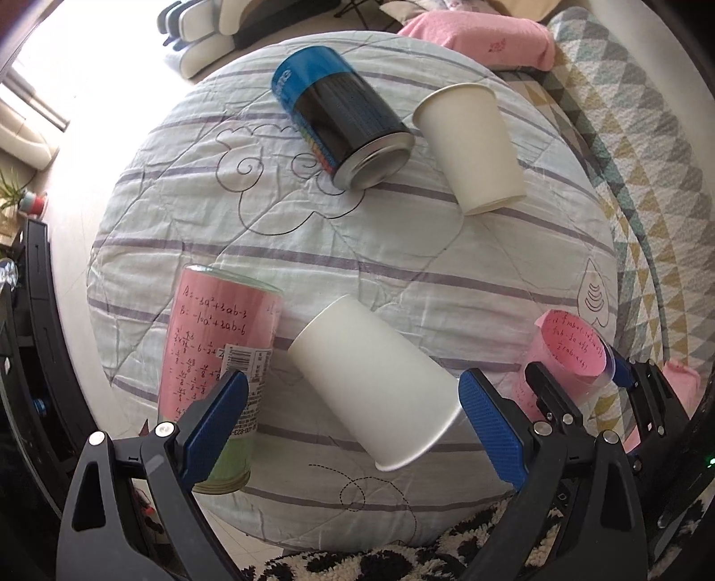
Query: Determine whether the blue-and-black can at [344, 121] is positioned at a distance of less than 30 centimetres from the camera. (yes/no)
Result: yes
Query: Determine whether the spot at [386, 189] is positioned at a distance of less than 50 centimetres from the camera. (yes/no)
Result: yes
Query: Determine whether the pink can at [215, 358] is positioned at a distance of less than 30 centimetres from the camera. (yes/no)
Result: yes
